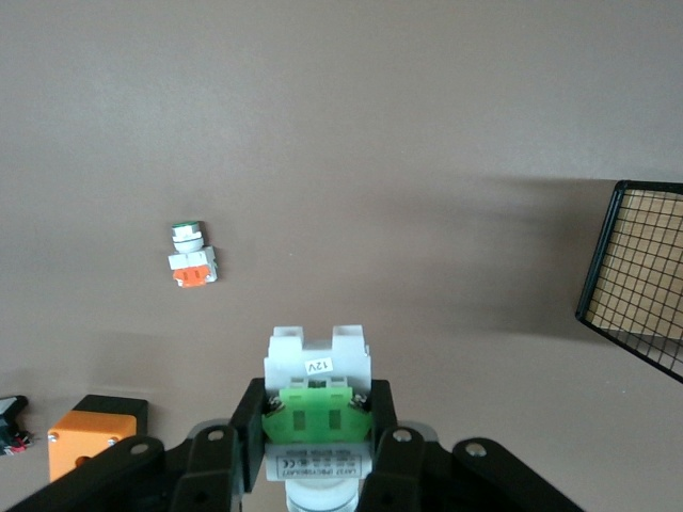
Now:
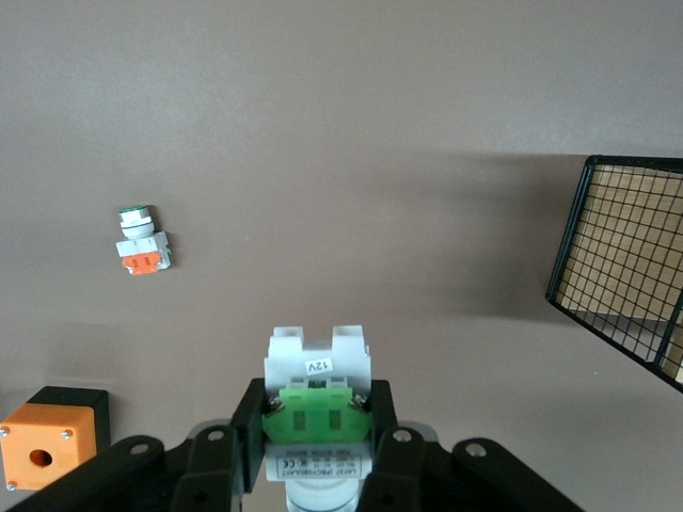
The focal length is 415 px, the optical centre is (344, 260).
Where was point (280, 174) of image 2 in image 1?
[324, 193]
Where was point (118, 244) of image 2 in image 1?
[171, 257]
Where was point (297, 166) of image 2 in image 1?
[341, 186]
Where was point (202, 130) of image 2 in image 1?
[253, 151]
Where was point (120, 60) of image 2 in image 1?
[180, 85]
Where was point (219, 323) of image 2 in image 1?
[259, 336]
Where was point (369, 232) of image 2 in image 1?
[408, 249]
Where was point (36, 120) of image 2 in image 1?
[99, 139]
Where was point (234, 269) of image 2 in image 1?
[276, 283]
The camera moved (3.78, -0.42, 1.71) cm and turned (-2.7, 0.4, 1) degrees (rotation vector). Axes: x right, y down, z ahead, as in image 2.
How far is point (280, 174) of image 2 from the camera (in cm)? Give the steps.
In image 1: (324, 193)
Lens distortion: small
Corrected for the turn = (324, 193) rotated by (2.7, -0.4, -1) degrees = (320, 173)
Parallax in x = 320 − 280 = 40 px
Pixels from centre = 320 − 344 = -24 px
Depth = (focal length × move right − pixels from centre × move ahead) / parallax = (415 × 3.78 − (-24) × 1.71) / 40 = (1568.7 − (-41.04)) / 40 = 1609.74 / 40 = 40.2 cm
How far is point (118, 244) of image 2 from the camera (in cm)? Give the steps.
In image 1: (171, 257)
Lens distortion: small
Corrected for the turn = (171, 257) rotated by (2.7, -0.4, -1) degrees = (167, 240)
Parallax in x = 167 − 118 = 49 px
Pixels from centre = 167 − 344 = -177 px
Depth = (focal length × move right − pixels from centre × move ahead) / parallax = (415 × 3.78 − (-177) × 1.71) / 49 = (1568.7 − (-302.67)) / 49 = 1871.37 / 49 = 38.2 cm
